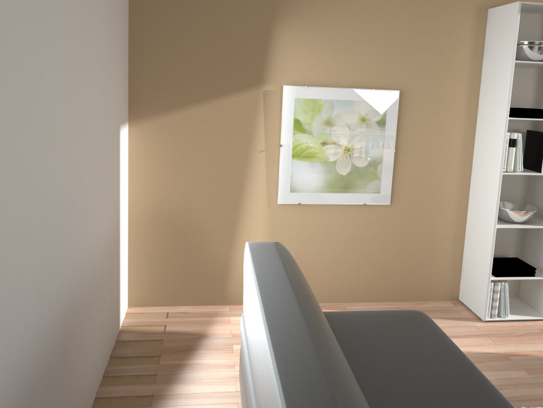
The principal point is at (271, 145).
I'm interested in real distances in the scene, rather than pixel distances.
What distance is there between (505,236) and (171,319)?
2.51 metres

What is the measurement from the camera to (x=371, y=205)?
335cm

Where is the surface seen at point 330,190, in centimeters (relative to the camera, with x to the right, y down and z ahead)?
(41, 31, 327)

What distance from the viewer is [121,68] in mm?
2783

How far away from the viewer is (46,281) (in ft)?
5.12

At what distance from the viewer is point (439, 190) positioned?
134 inches

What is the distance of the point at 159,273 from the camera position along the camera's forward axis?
322 cm

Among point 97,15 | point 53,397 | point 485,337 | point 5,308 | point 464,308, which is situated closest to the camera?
point 5,308

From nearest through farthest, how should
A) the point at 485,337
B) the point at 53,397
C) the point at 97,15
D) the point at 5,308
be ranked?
the point at 5,308 → the point at 53,397 → the point at 97,15 → the point at 485,337

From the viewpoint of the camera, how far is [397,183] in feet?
11.0

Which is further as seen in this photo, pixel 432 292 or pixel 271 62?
pixel 432 292

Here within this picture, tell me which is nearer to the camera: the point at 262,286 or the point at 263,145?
the point at 262,286

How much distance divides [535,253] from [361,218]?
4.34 ft

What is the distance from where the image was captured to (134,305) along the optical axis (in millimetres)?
3231

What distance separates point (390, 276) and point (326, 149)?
1.08 metres

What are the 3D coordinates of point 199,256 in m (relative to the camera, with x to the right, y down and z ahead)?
(-0.50, 0.76, 3.24)

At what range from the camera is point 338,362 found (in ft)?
4.32

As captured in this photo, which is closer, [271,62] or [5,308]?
[5,308]

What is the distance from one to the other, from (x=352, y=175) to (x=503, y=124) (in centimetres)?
104

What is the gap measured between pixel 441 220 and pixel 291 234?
1.12 m

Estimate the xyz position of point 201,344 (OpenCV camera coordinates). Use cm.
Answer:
(-42, 119, 281)

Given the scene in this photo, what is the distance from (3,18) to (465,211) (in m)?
3.20

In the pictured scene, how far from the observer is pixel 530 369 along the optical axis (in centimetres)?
270
